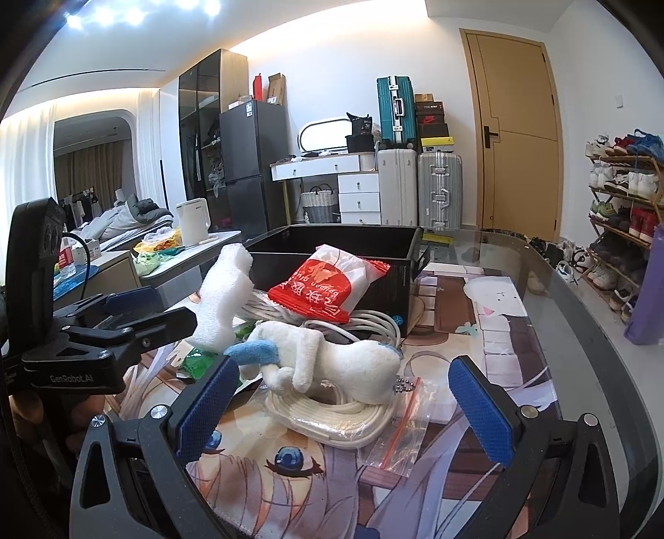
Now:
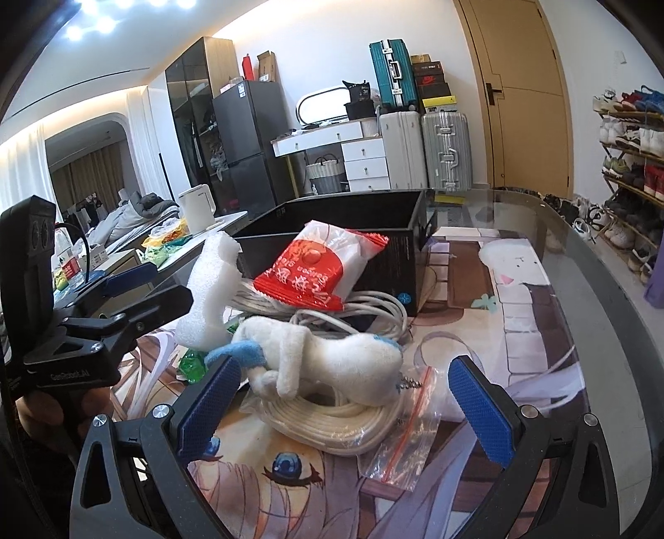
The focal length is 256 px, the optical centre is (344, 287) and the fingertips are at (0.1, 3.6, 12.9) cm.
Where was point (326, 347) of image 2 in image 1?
[336, 350]
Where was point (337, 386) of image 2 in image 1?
[342, 384]
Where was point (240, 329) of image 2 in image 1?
[256, 331]
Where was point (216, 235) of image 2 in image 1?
[233, 246]
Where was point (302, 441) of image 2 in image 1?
[307, 434]
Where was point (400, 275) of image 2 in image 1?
[396, 299]
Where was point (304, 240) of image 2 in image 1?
[317, 260]
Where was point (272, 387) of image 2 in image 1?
[287, 380]
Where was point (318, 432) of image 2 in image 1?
[323, 425]
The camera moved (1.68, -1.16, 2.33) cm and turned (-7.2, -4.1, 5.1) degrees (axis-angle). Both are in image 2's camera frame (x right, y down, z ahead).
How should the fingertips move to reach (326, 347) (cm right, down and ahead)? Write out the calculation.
Match in image 1: (336, 350)
Lens distortion: small
Corrected for the turn = (336, 350) rotated by (7.2, 4.1, -5.1) degrees = (358, 316)
Disparity in x = 358 − 326 = 32 px
Pixels from centre = 358 − 344 = 14 px
Depth = (focal length × move right − pixels from centre × move ahead) / disparity = (256 × 1.68 − 14 × 2.33) / 32 = (430.08 − 32.62) / 32 = 397.46 / 32 = 12.4 cm
Right of the camera = (x − centre x) × depth / focal length = (326 − 344) × 12.4 / 256 = -0.9 cm
Down from the camera = (y − centre y) × depth / focal length = (347 − 287) × 12.4 / 256 = 2.9 cm
From the fingertips = (right, down, depth) − fingertips = (-0.9, 2.9, 12.4) − (0.1, 3.6, 12.9) = (-1.0, -0.7, -0.5) cm
Between the fingers? yes
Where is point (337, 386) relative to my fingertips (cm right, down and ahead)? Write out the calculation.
Match in image 1: (342, 384)
Lens distortion: small
Corrected for the turn = (342, 384) rotated by (7.2, 4.1, -5.1) degrees = (367, 348)
Disparity in y = 348 − 386 = -38 px
Pixels from centre = 348 − 287 = 61 px
Depth = (focal length × move down − pixels from centre × move ahead) / disparity = (256 × (-1.16) − 61 × 2.33) / (-38) = (-296.96 − 142.13) / (-38) = -439.09 / (-38) = 11.6 cm
Right of the camera ≈ -0.3 cm
Down from the camera ≈ 4.7 cm
From the fingertips = (right, down, depth) − fingertips = (-0.3, 4.7, 11.6) − (0.1, 3.6, 12.9) = (-0.4, 1.1, -1.3) cm
Between the fingers? yes
